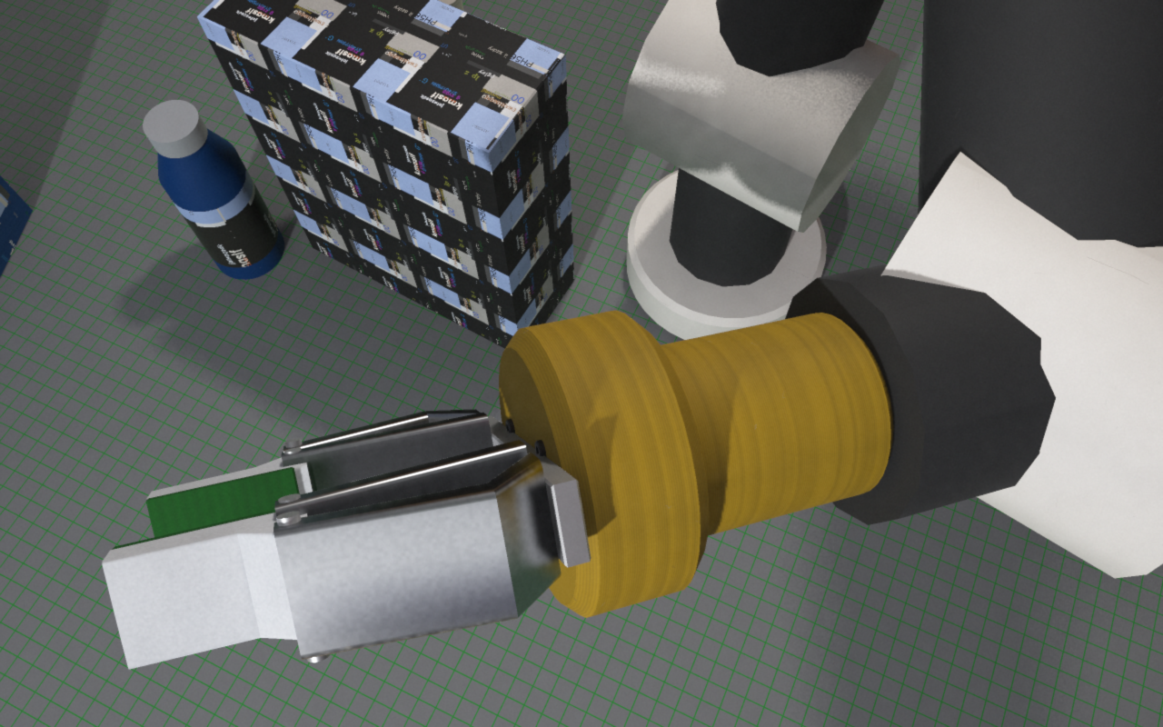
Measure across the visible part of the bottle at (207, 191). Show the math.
Real size ≈ 4.6 cm
Edge pixels: (179, 211), (244, 166)
Size in pixels = √((244 - 179)² + (211 - 166)²) = 79 px
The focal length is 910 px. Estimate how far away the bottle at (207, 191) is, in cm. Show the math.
Distance = focal length · real size / size in pixels = 910 · 4.6 / 79 = 53.0 cm
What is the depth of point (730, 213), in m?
0.488
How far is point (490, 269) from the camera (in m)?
0.490
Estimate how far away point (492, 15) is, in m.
0.703
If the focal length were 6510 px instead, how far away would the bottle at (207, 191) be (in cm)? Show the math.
Distance = focal length · real size / size in pixels = 6510 · 4.6 / 79 = 379.1 cm
